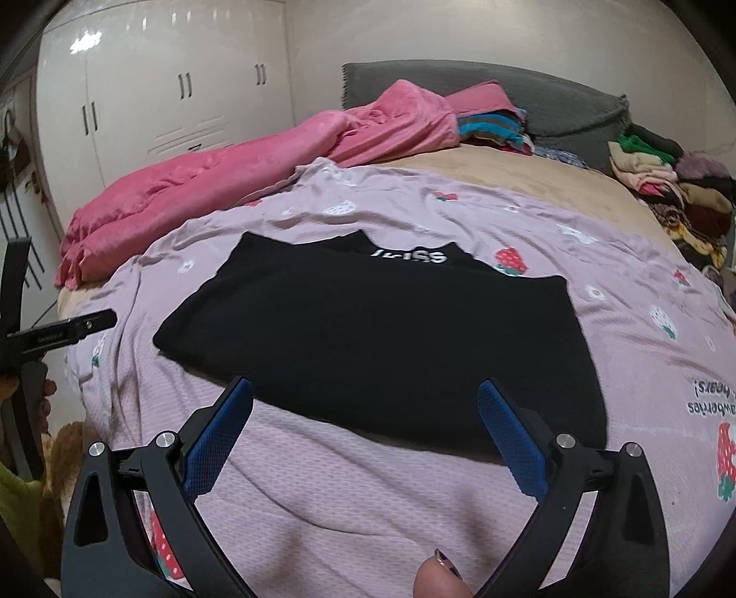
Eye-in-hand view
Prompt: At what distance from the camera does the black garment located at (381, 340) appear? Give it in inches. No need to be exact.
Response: The distance between the lens and the black garment located at (381, 340) is 9 in.

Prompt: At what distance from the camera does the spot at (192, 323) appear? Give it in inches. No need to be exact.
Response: The distance between the lens and the spot at (192, 323) is 10 in.

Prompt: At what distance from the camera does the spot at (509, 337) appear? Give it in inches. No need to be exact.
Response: The distance between the lens and the spot at (509, 337) is 9 in.

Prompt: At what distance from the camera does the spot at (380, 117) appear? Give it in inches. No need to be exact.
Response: The distance between the lens and the spot at (380, 117) is 45 in.

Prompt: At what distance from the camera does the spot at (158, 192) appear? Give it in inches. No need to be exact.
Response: The distance between the lens and the spot at (158, 192) is 22 in.

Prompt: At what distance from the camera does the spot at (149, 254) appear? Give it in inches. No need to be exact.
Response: The distance between the lens and the spot at (149, 254) is 17 in.

